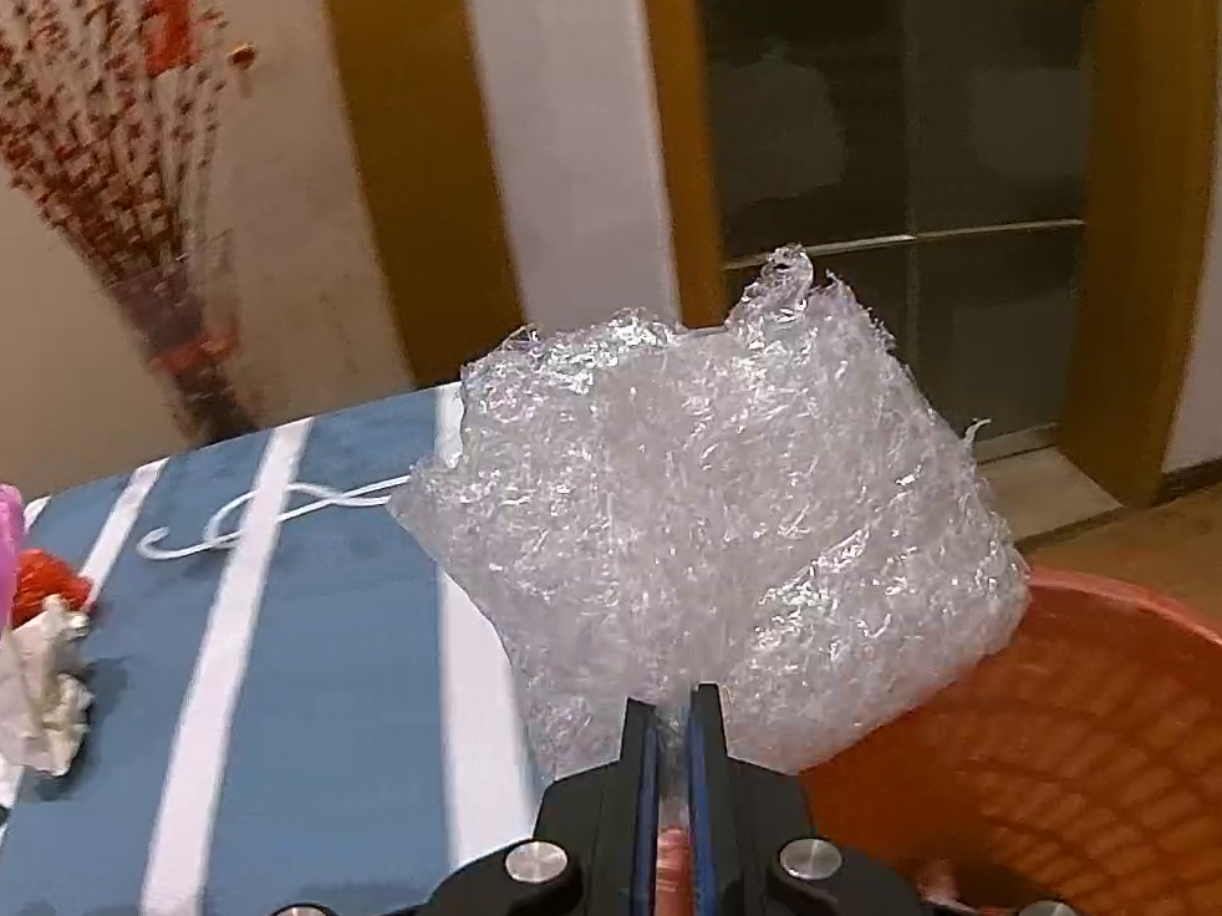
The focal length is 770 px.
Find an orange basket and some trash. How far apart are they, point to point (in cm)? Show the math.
Orange basket: pixel (1116, 763), depth ≈ 32.9 cm
Trash: pixel (750, 504), depth ≈ 13.0 cm
Difference across the image ≈ 24.4 cm
Depth difference = 32.9 − 13.0 = 19.9 cm
Distance = √(difference across the image² + depth difference²) = √(24.4² + 19.9²) = 31.5 cm
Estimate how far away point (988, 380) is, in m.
1.538
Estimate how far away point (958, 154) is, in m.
1.237
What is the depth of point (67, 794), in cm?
24.8
